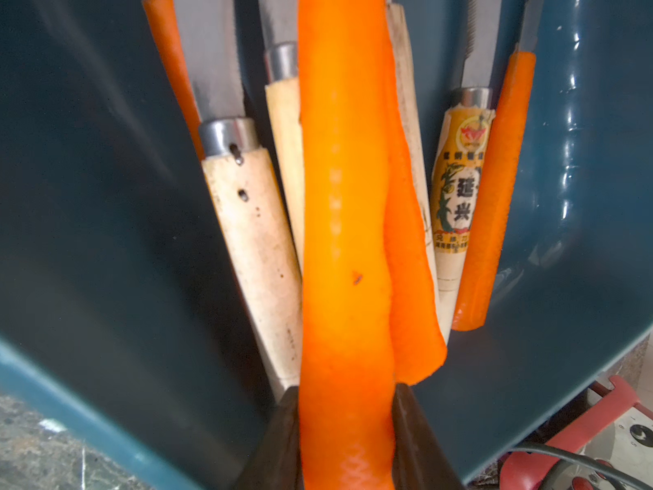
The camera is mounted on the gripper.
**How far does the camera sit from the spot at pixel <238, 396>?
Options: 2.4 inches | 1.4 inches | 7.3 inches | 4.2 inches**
4.2 inches

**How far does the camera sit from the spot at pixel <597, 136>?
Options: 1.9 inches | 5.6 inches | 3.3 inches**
5.6 inches

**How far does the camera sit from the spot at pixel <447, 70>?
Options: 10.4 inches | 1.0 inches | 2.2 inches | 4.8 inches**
4.8 inches

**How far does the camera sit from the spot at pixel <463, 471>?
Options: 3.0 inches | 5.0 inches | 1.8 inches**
5.0 inches

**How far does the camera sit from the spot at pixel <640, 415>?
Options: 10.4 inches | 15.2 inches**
10.4 inches

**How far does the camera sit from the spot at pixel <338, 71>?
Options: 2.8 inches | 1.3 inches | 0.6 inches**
2.8 inches

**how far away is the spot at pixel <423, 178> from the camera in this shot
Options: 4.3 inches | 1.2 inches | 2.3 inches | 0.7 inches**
4.3 inches

